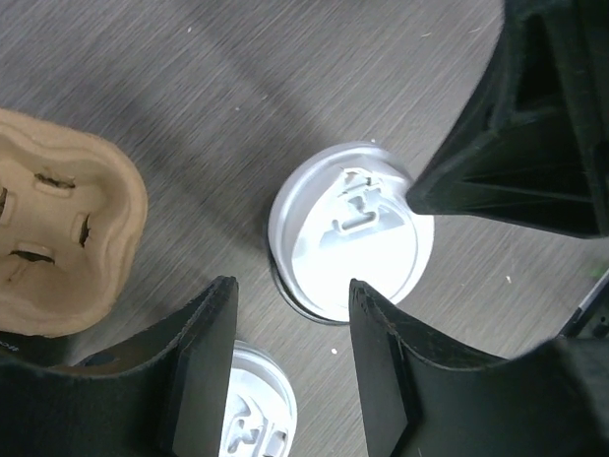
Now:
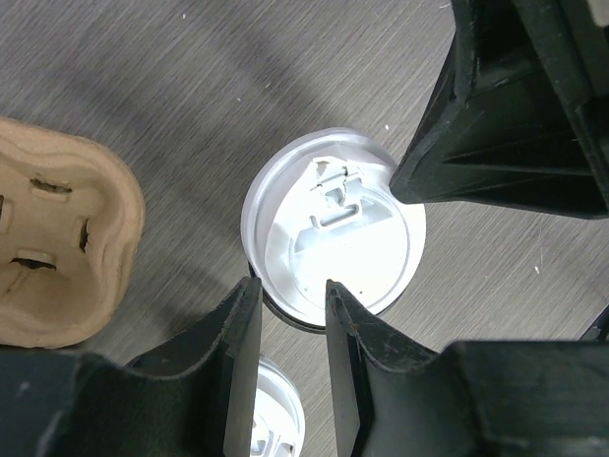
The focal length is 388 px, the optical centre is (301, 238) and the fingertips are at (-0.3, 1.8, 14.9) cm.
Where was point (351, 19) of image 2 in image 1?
[343, 41]
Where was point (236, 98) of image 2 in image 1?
[235, 107]
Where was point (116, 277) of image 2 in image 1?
[119, 268]
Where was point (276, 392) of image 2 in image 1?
[272, 381]
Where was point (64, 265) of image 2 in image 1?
[62, 259]
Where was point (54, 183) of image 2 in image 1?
[58, 179]
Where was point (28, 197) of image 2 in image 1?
[31, 191]
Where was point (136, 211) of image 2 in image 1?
[141, 205]
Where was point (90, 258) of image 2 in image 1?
[90, 252]
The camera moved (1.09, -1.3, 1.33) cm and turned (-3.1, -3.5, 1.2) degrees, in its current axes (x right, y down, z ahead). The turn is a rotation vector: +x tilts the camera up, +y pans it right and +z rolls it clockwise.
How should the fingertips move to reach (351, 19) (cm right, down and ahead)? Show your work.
Same point in image 1: (343, 41)
Lens distortion: small
Without the rotation = (343, 41) rotated by (3.1, 3.5, -1.2) degrees = (364, 11)
Parallax in x = 364 − 351 = 13 px
Pixels from centre = 364 − 301 = 63 px
Depth = (focal length × move right − pixels from centre × move ahead) / parallax = (388 × 1.09 − 63 × 1.33) / 13 = (422.92 − 83.79) / 13 = 339.13 / 13 = 26.1 cm
Right of the camera ≈ 3.5 cm
Down from the camera ≈ -14.9 cm
From the fingertips = (right, down, depth) − fingertips = (3.5, -14.9, 26.1) − (-0.3, 1.8, 14.9) = (3.8, -16.7, 11.2) cm
Is that point where the fingertips would close? no
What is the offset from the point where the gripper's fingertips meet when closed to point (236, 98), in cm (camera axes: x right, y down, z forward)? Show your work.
Same point in image 1: (235, 107)
Lens distortion: small
Without the rotation = (235, 107) rotated by (3.1, 3.5, -1.2) degrees = (255, 86)
Parallax in x = 255 − 236 = 19 px
Pixels from centre = 255 − 301 = -46 px
Depth = (focal length × move right − pixels from centre × move ahead) / parallax = (388 × 1.09 − (-46) × 1.33) / 19 = (422.92 − (-61.18)) / 19 = 484.1 / 19 = 25.5 cm
Right of the camera = (x − centre x) × depth / focal length = (236 − 301) × 25.5 / 388 = -4.3 cm
Down from the camera = (y − centre y) × depth / focal length = (98 − 238) × 25.5 / 388 = -9.2 cm
From the fingertips = (right, down, depth) − fingertips = (-4.3, -9.2, 25.5) − (-0.3, 1.8, 14.9) = (-4.0, -11.0, 10.6) cm
Is that point where the fingertips would close? no
